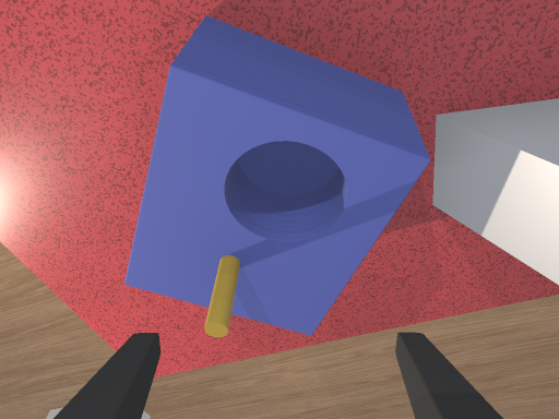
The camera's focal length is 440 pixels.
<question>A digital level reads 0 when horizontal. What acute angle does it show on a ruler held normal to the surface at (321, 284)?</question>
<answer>90°</answer>
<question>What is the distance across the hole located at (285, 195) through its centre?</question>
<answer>0.048m</answer>
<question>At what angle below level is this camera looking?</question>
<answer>52°</answer>
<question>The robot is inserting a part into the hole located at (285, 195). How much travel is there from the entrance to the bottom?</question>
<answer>0.033m</answer>
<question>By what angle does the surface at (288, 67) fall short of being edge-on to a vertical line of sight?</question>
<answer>0°</answer>
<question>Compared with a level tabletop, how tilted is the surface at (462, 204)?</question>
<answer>59°</answer>
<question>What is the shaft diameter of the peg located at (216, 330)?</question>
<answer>0.009m</answer>
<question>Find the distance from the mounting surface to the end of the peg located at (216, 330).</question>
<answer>0.036m</answer>
